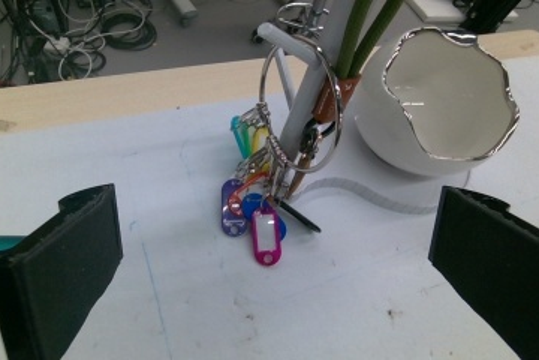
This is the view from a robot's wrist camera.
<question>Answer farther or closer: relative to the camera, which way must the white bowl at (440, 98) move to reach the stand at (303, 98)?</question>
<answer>closer</answer>
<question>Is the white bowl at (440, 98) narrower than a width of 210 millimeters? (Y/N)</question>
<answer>Y</answer>
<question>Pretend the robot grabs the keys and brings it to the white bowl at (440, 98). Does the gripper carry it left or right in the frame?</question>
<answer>right</answer>
